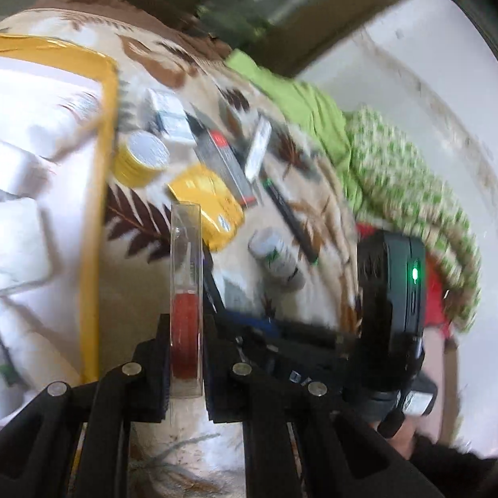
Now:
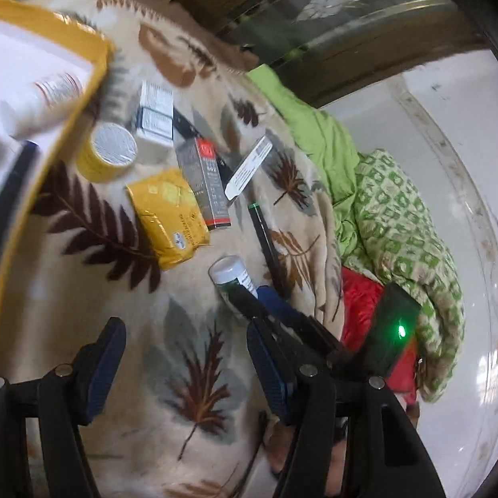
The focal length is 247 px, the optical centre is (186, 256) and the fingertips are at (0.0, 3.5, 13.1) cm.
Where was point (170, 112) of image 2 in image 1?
[182, 112]
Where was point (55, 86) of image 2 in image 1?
[80, 104]
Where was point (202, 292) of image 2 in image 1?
[248, 267]
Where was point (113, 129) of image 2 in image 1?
[141, 136]
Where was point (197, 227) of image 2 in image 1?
[234, 210]
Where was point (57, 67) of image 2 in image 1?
[69, 89]
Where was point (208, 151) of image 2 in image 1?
[222, 142]
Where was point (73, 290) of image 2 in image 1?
[144, 288]
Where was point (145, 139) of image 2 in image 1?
[169, 141]
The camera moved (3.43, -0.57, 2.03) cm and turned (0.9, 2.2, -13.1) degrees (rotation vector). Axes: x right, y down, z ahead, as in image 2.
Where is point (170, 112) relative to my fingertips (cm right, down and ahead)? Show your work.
Match in image 1: (182, 112)
Lens distortion: too large to triangulate
Estimated depth ≈ 19.7 cm
Right of the camera ≈ -1.4 cm
Down from the camera ≈ -13.1 cm
From the fingertips = (right, down, depth) - fingertips = (-1.4, -13.1, 19.7) - (0.0, 3.5, 13.1) = (-1.4, -16.6, 6.6) cm
Would the fingertips close on that exact spot? no
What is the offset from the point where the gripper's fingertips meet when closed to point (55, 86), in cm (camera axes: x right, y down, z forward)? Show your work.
Match in image 1: (80, 104)
Lens distortion: too large to triangulate
Estimated depth ≈ 12.3 cm
Right of the camera ≈ -9.1 cm
Down from the camera ≈ -11.8 cm
From the fingertips = (right, down, depth) - fingertips = (-9.1, -11.8, 12.3) - (0.0, 3.5, 13.1) = (-9.1, -15.3, -0.8) cm
Would the fingertips close on that exact spot? no
